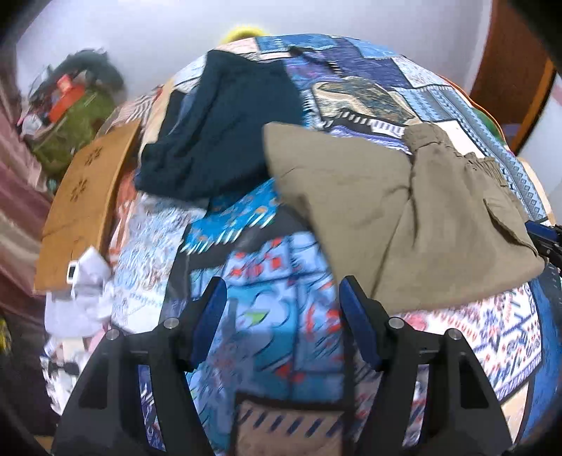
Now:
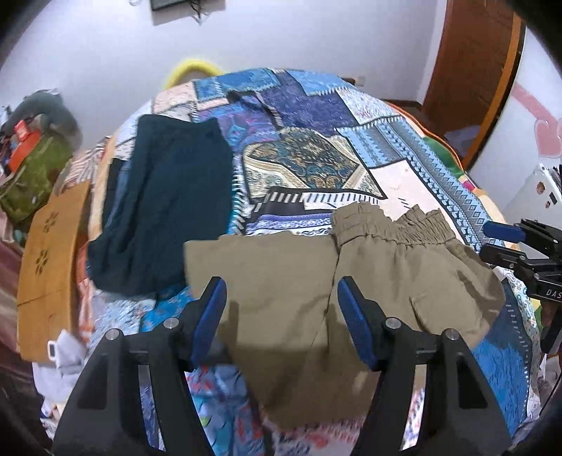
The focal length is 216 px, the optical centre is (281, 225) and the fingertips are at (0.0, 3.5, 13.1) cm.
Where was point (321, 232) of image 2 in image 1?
[392, 146]
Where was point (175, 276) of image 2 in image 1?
[237, 180]
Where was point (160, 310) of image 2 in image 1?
[211, 219]
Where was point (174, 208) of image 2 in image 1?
[242, 123]
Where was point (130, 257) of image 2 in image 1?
[189, 162]
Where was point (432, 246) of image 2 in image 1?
[492, 180]
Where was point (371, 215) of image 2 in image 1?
[441, 133]
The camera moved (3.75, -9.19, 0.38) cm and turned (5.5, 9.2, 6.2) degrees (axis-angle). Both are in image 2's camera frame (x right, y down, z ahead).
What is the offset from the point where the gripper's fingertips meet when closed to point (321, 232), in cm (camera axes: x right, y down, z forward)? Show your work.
Same point in image 1: (392, 146)
Lens distortion: too large to triangulate
Estimated depth ≈ 26.0 cm
Right of the camera = (x − centre x) × depth / focal length = (321 − 281) × 26.0 / 216 = 4.8 cm
Down from the camera = (y − centre y) × depth / focal length = (232 − 225) × 26.0 / 216 = 0.8 cm
From the fingertips = (right, down, depth) − fingertips = (4.8, 0.8, 26.0) − (0.0, 3.5, 13.1) = (4.8, -2.7, 12.9) cm
Would the fingertips close on that exact spot? no
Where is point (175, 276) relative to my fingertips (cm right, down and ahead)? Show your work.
Same point in image 1: (237, 180)
Lens distortion: too large to triangulate
Estimated depth ≈ 26.1 cm
Right of the camera ≈ -14.4 cm
Down from the camera ≈ 6.8 cm
From the fingertips = (right, down, depth) − fingertips = (-14.4, 6.8, 26.1) − (0.0, 3.5, 13.1) = (-14.4, 3.3, 13.0) cm
Would the fingertips close on that exact spot? no
